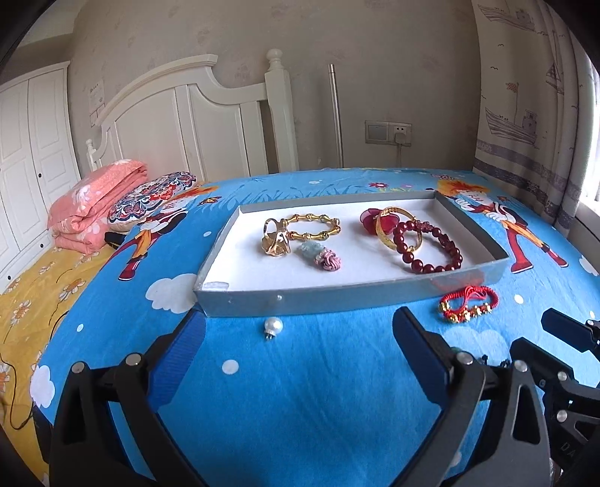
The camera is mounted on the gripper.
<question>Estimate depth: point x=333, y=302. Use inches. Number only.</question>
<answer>6.7</answer>
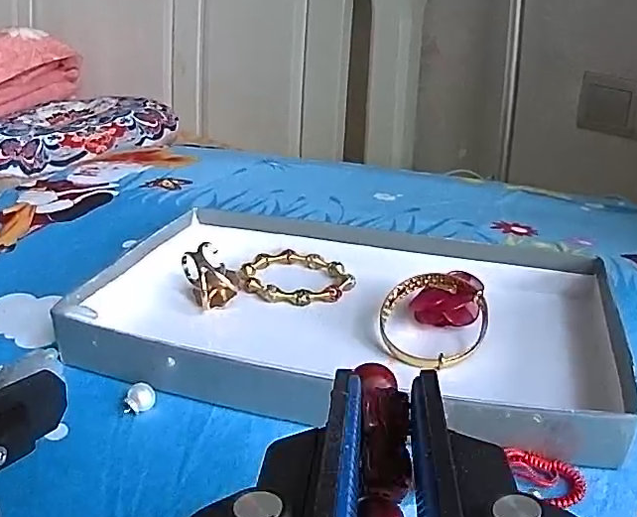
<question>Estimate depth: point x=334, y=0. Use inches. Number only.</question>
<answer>37.2</answer>
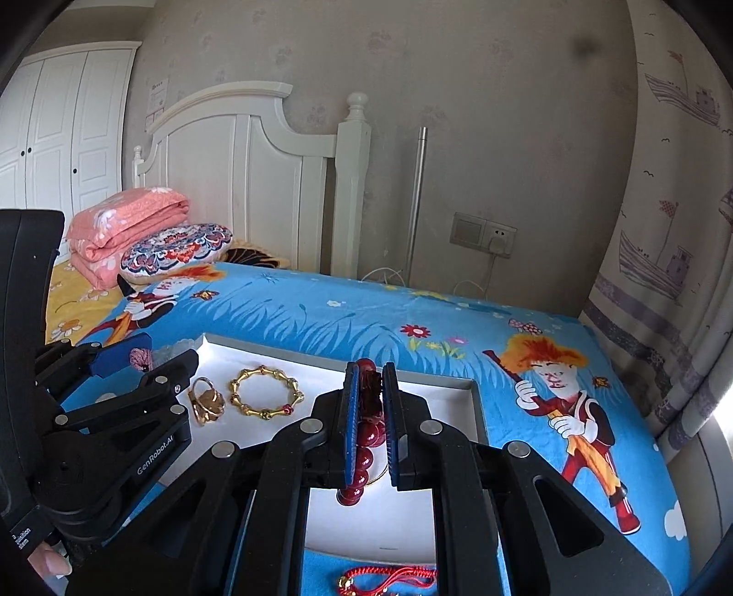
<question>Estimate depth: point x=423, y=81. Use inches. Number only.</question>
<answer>22.9</answer>
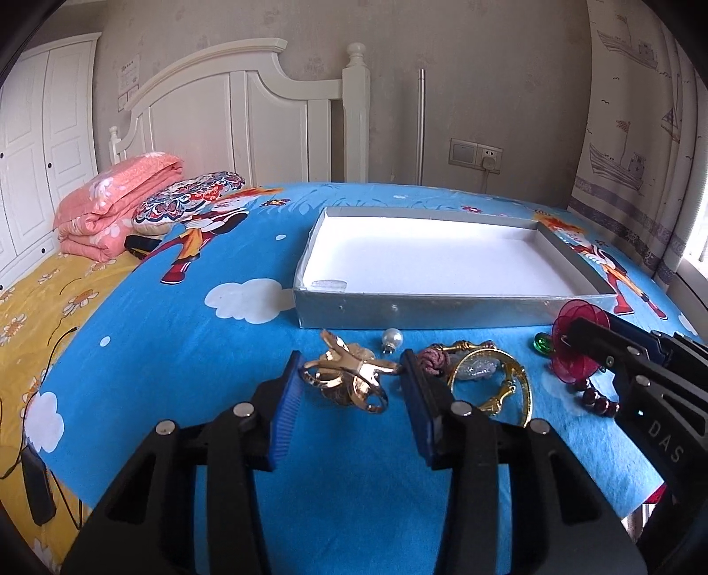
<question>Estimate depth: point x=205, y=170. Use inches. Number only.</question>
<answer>37.0</answer>
